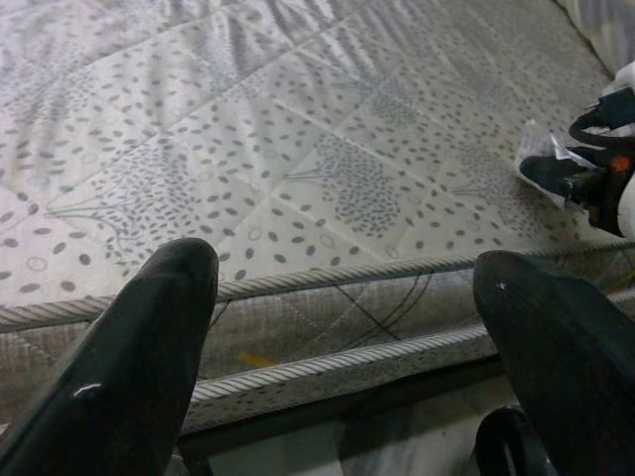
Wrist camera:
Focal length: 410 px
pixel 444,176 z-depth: 36 centimeters
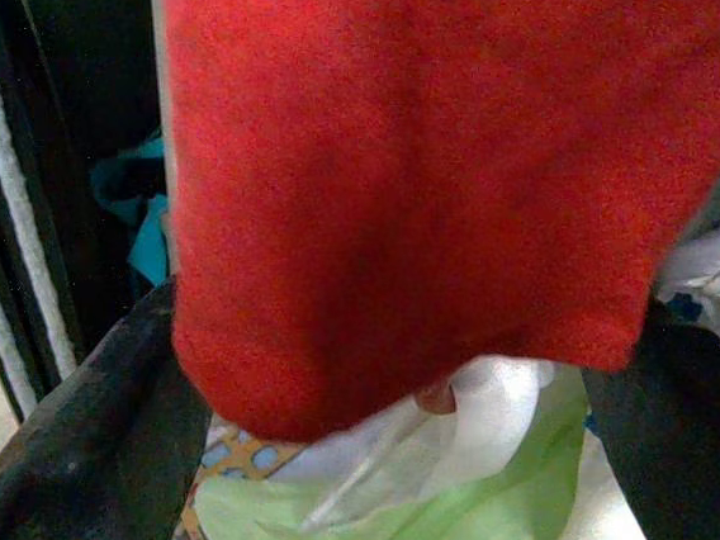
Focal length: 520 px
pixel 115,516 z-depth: 6 centimeters
